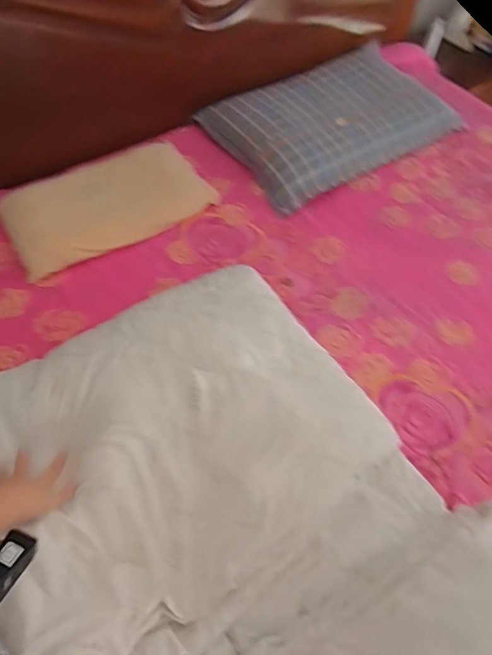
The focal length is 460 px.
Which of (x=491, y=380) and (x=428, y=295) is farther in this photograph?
(x=428, y=295)

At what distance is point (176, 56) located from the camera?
118.2cm

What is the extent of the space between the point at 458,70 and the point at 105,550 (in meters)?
2.130

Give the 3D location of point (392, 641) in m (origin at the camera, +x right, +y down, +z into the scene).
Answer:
(0.179, 0.385, 0.557)

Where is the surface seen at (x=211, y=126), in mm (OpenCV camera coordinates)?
(-96, -561, 1266)

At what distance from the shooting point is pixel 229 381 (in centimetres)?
73.2

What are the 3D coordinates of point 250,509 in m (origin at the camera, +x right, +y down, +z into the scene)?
(0.007, 0.256, 0.641)

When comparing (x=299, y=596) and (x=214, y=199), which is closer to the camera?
(x=299, y=596)

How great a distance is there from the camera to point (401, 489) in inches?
28.48

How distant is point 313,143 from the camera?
3.871ft

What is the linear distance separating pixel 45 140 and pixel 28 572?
107.4 centimetres

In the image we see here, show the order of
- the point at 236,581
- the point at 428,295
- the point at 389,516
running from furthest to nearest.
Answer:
the point at 428,295
the point at 389,516
the point at 236,581

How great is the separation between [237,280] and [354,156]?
59.3cm

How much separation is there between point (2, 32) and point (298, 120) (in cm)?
74.7

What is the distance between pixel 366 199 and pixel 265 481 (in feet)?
2.806

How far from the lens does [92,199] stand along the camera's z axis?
3.624ft

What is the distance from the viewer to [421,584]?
59.0 cm

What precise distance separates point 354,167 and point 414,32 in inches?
35.93

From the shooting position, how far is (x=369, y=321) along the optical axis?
0.999m

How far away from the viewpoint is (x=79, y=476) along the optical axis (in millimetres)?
641

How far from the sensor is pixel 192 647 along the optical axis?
0.580m

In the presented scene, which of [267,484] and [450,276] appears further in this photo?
[450,276]

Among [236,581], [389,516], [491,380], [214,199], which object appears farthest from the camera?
[214,199]
